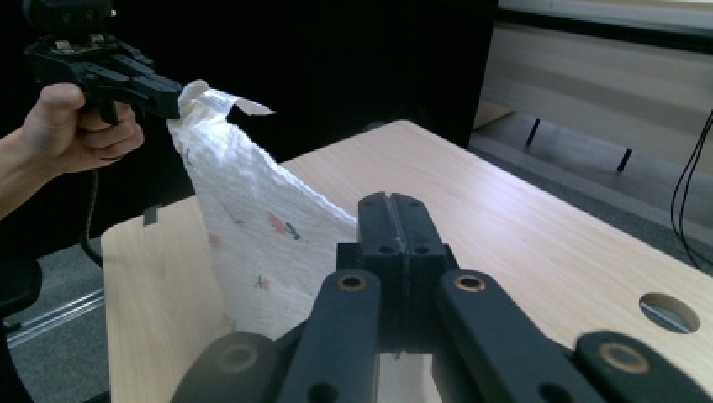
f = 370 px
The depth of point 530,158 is 1905 mm.
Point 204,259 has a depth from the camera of 498 mm.
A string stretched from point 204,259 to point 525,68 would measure 1534 mm.
